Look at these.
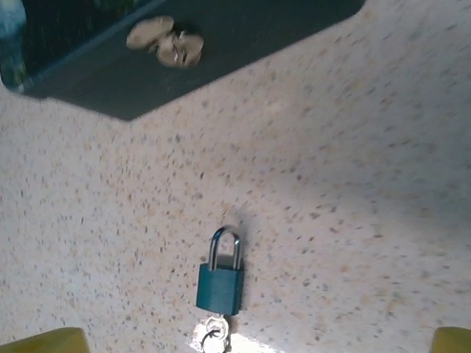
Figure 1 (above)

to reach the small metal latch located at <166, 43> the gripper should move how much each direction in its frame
Left 4 cm, up 7 cm and forward 11 cm.

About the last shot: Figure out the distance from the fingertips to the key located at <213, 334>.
12 cm.

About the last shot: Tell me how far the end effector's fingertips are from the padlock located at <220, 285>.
11 cm.

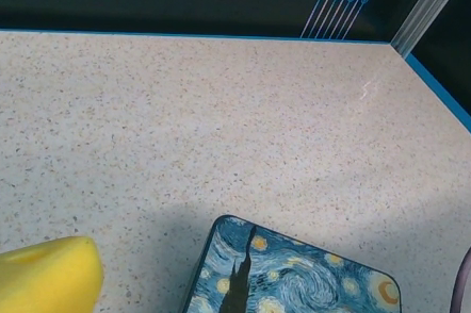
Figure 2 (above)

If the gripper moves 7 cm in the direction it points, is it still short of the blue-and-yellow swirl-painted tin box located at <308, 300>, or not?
Yep.

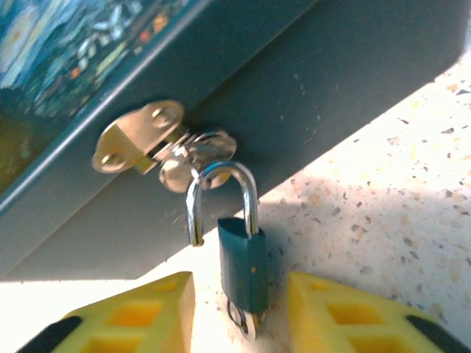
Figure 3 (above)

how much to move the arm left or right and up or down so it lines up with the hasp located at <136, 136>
Left 2 cm and up 5 cm.

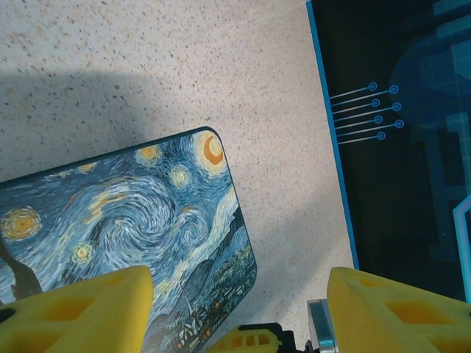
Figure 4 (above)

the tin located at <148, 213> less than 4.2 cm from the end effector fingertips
Nope.

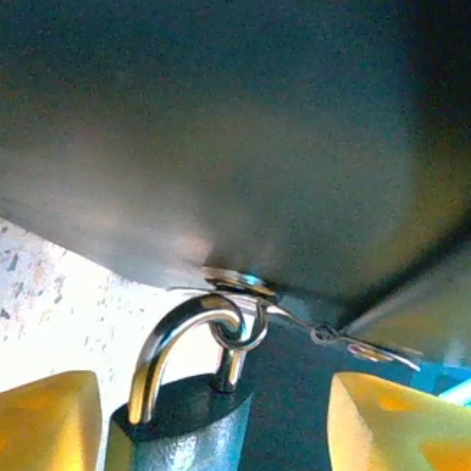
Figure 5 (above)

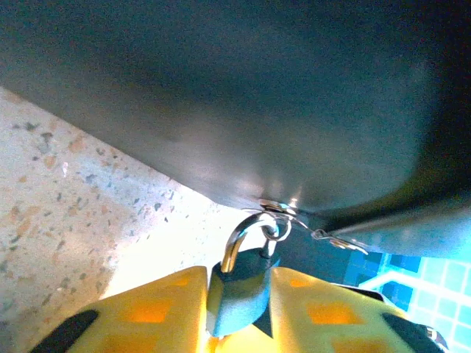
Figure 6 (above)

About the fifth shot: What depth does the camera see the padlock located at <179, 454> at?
8 cm.

